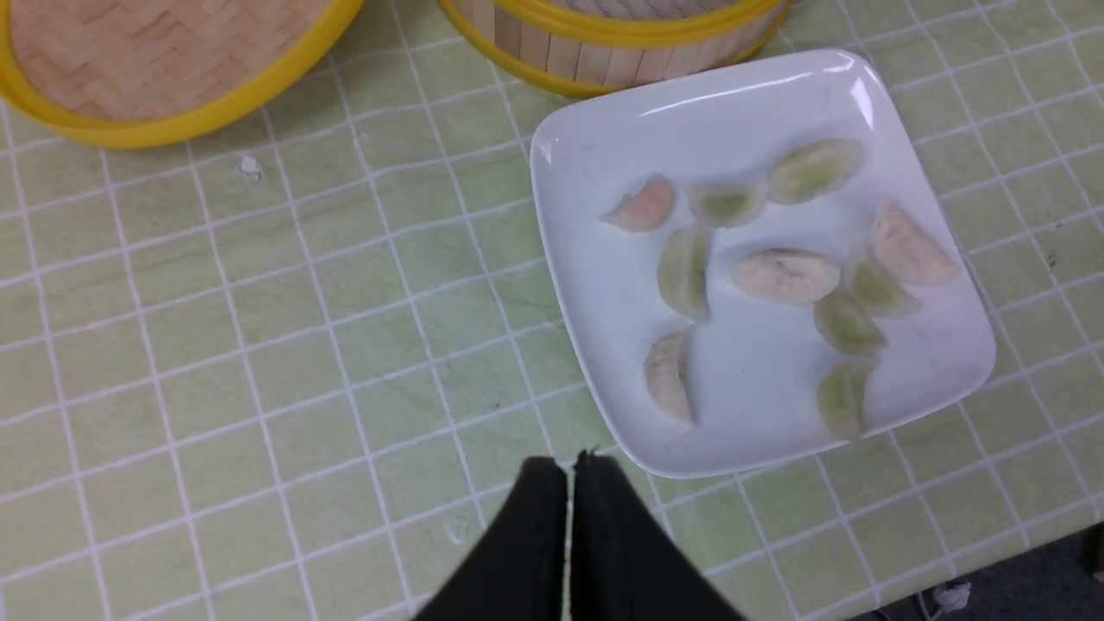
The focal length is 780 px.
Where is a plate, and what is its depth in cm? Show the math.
Position in the image: (699, 128)
Endpoints: (706, 72), (804, 454)
Span in pixels = sqrt((804 - 706)^2 + (454 - 72)^2) = 394 px
Real span: about 23.7 cm
Distance from the camera = focal length * real span / span in pixels = 780 * 23.7 / 394 = 46.9 cm
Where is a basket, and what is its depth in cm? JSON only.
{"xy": [588, 48], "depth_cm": 44.5}
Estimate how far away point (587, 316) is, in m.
0.447
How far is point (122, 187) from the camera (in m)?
0.455
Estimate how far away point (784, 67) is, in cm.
48.7
